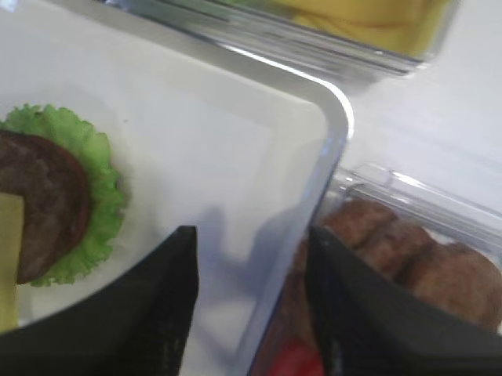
Operator: How far sideways, vertically and forward or back is the tray seen at (227, 140) from the tool tip? (Unit: m) Answer in a sentence.
Robot: The end effector reaches the tray seen at (227, 140) with its fingertips after moving 0.016 metres to the left, 0.002 metres up and 0.148 metres forward.
Operator: The brown patty seen at (35, 172) closer than 0.3 metres to the fingertips?
Robot: yes
Operator: Please estimate the fingertips' distance from the cheese slice seen at (11, 204). (Unit: m) Reply in plain English.
Robot: Distance from the fingertips to the cheese slice seen at (11, 204): 0.177 metres.
